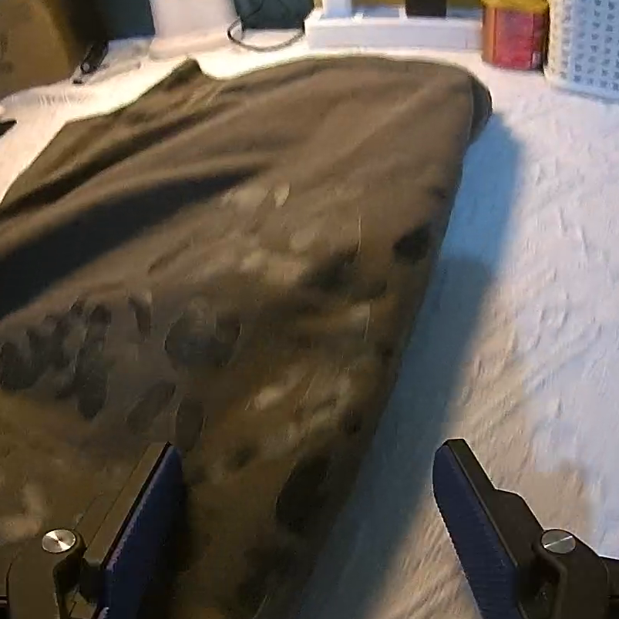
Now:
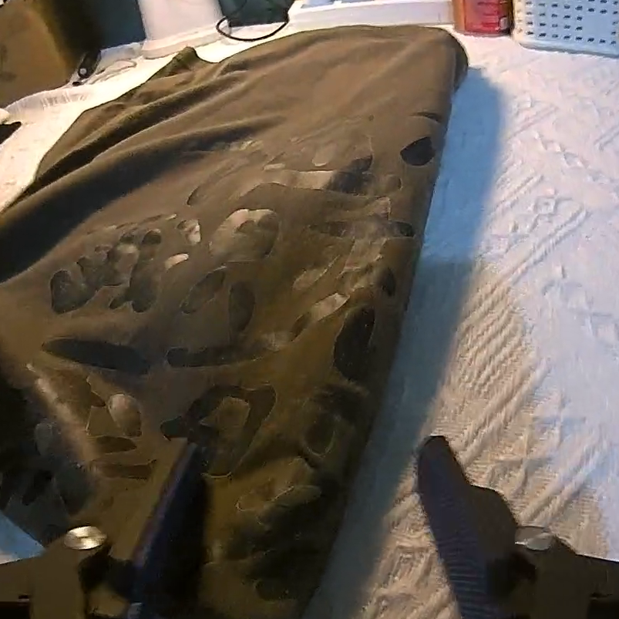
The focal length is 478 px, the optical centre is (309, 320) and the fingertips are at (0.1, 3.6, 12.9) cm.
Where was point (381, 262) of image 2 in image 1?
[348, 393]
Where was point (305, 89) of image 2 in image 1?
[302, 129]
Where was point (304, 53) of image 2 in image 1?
[308, 82]
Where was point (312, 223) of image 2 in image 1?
[276, 333]
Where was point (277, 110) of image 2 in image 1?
[268, 151]
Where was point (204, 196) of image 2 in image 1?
[168, 265]
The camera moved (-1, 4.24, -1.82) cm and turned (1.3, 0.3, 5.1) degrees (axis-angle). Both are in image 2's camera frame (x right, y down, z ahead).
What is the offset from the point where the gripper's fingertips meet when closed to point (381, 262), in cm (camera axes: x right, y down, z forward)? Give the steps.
Same point in image 1: (348, 393)
Lens distortion: small
With the camera's turn undone = (348, 393) rotated by (-1.3, -0.3, -5.1) degrees = (352, 400)
Parallax in y = 400 - 262 = 138 px
Pixels from centre = 400 - 320 = 80 px
Depth = (focal length * move down - pixels from centre * move ahead) / parallax = (478 * 4.24 - 80 * (-1.82)) / 138 = (2026.72 - (-145.6)) / 138 = 2172.32 / 138 = 15.7 cm
Right of the camera = (x - centre x) * depth / focal length = (381 - 309) * 15.7 / 478 = 2.4 cm
Down from the camera = (y - centre y) * depth / focal length = (262 - 320) * 15.7 / 478 = -1.9 cm
Offset = (right, down, depth) - fingertips = (2.4, -1.9, 15.7) - (0.1, 3.6, 12.9) = (2.3, -5.5, 2.8) cm
Is that point where the fingertips would close? no
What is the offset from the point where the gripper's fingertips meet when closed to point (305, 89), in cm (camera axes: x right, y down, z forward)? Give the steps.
Same point in image 1: (302, 129)
Lens distortion: too large to triangulate
Estimated depth ≈ 24.2 cm
Right of the camera ≈ -0.2 cm
Down from the camera ≈ -12.8 cm
Offset = (right, down, depth) - fingertips = (-0.2, -12.8, 24.2) - (0.1, 3.6, 12.9) = (-0.3, -16.4, 11.3) cm
Is that point where the fingertips would close? no
